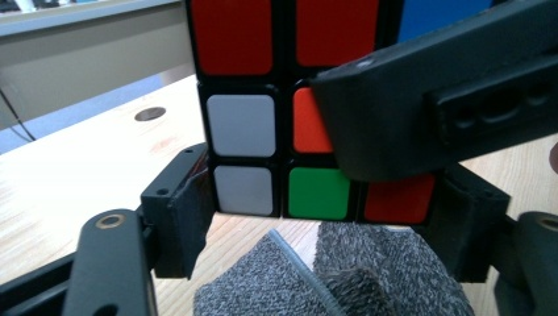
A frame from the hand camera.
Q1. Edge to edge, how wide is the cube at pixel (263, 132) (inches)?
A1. 0.7 inches or so.

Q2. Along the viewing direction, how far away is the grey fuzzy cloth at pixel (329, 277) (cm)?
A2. It's about 19.7 centimetres away.

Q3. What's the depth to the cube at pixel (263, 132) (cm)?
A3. Looks like 7.4 centimetres.

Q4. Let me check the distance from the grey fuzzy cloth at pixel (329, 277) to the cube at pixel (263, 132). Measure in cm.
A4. Estimated: 15.7 centimetres.

